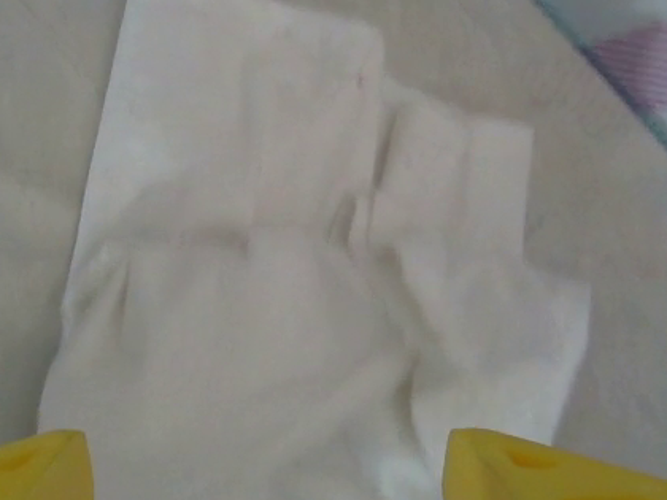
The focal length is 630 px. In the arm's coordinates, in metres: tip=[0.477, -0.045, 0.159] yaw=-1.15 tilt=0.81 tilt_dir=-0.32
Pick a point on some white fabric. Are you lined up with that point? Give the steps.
White fabric: pixel (227, 376)
Where the gripper would land, going straight down: (27, 373)
Error right in the picture ≈ 0.062 m
Error up in the picture ≈ -0.004 m
Picture right, in the arm's axes = (cos(yaw), sin(yaw)) = (cos(-1.15), sin(-1.15)) = (0.408, -0.913)
Picture up, in the arm's axes = (-sin(yaw), cos(yaw)) = (0.913, 0.408)
Move = error right * picture right + error up * picture up = 0.062 * (0.408, -0.913) + (-0.004) * (0.913, 0.408) = (0.022, -0.058) m
Target = tip + move = (0.477, -0.045) + (0.022, -0.058) = (0.499, -0.103) m
Distance to move = sqrt(0.022^2 + (-0.058)^2) = 0.062 m
Lined up (within 0.02 m)? 0.062 >= 0.02, so no
